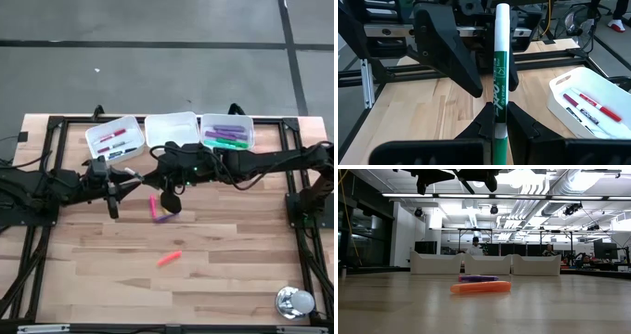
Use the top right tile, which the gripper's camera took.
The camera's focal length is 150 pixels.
Before I go further, how long is the green label @ <499, 69>? Report lengths in mm. No need to be exact. Leave out the unit.
45
What is the depth value of the green label @ <499, 69>? Report lengths in mm. No need to be exact. Leave out the unit.
95
